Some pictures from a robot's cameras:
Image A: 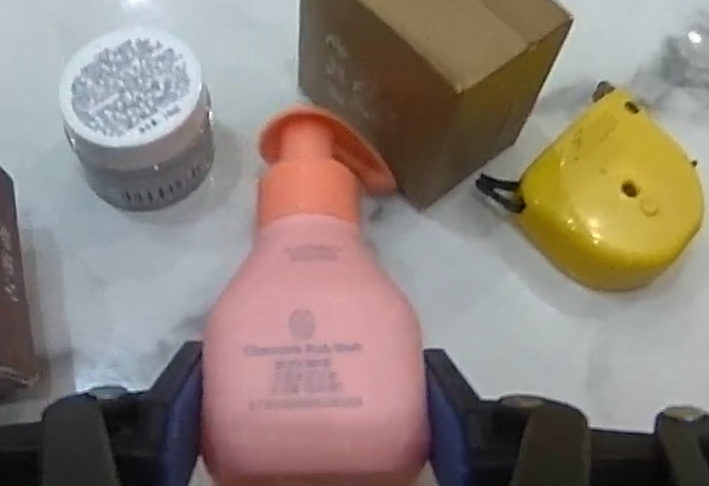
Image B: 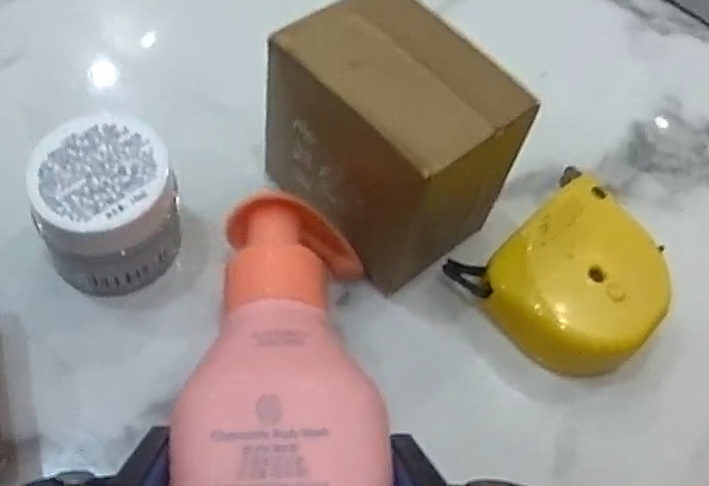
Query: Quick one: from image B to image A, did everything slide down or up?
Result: up
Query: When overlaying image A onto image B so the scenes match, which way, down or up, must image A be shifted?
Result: down
